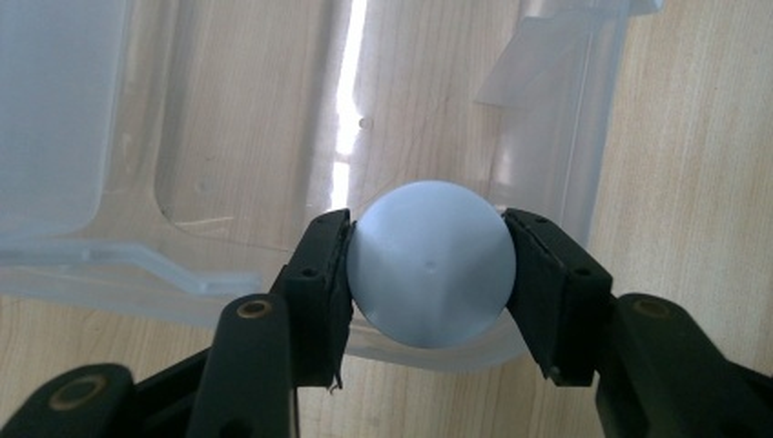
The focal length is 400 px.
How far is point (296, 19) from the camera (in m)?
0.202
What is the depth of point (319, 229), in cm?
9.2
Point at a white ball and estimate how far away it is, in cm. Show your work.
Pixel: (431, 258)
Edge pixels: (347, 264), (515, 264)
Size in pixels = 515 - 347 = 168 px
Real size ≈ 3.5 cm
Depth = focal length · real size / size in pixels = 400 · 3.5 / 168 = 8.3 cm
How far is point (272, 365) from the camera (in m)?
0.055
